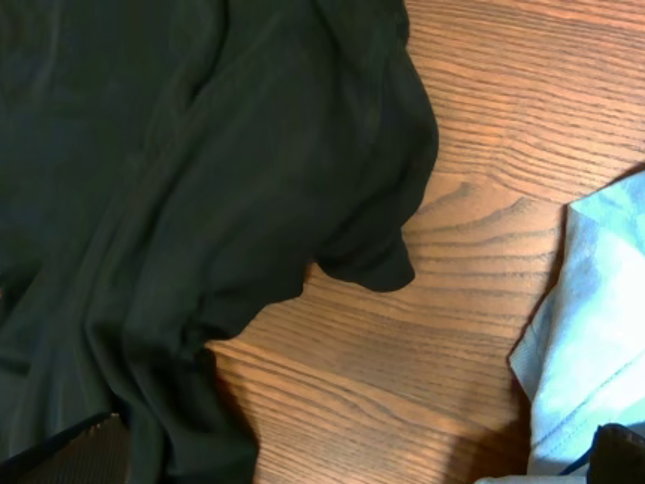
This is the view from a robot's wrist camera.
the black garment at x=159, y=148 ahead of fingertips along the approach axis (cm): 17.8
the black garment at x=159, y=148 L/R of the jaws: left
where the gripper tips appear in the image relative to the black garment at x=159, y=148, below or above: below
